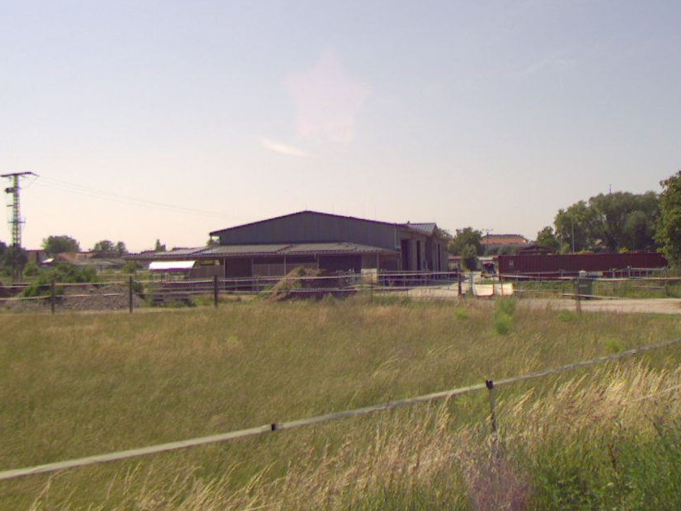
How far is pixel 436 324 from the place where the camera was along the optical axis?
82.6 ft

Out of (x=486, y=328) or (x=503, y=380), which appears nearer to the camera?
(x=503, y=380)

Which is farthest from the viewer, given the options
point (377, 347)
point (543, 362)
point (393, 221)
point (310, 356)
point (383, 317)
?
point (393, 221)

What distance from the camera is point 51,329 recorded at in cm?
3106

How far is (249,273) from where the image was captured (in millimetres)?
75132

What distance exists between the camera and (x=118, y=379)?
16443mm

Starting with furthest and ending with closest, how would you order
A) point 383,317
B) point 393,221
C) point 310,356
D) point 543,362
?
1. point 393,221
2. point 383,317
3. point 310,356
4. point 543,362

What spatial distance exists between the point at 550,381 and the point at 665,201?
48297 millimetres

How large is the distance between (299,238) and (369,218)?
6686 millimetres

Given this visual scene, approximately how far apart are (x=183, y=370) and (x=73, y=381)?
2.39 m

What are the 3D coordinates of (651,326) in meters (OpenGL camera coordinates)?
(8.61, -1.87, -22.39)

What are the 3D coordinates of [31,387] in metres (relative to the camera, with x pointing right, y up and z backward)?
(-6.15, -2.52, -16.32)

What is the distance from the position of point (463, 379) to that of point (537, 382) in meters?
1.35

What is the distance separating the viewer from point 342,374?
16.4 meters

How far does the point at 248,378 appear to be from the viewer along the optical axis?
15751mm

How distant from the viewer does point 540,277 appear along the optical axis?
59.6 meters

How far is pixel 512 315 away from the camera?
27106 mm

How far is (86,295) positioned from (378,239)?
104 feet

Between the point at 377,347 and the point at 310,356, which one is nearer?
the point at 310,356

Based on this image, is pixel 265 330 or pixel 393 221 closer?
pixel 265 330

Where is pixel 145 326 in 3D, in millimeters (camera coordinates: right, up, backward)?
(-7248, -2518, -30302)

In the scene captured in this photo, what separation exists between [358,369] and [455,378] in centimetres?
285

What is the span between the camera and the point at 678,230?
54829mm
